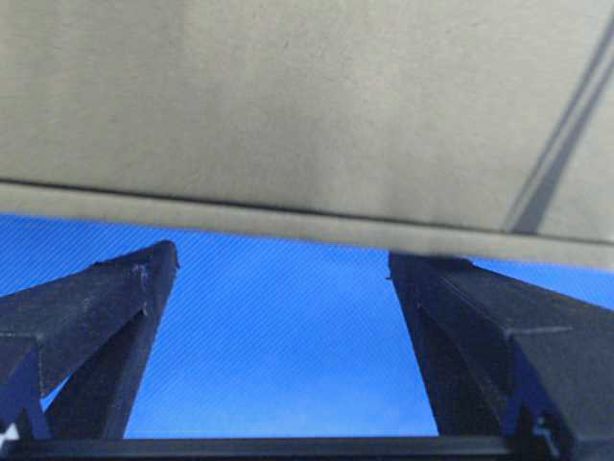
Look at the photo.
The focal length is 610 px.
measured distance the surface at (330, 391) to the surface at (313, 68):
4.6 in
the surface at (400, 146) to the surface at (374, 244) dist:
0.7 in
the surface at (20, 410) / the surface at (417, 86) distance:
3.3 in
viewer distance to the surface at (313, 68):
4.3 in
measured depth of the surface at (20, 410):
3.5 in
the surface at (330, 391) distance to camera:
7.6 in
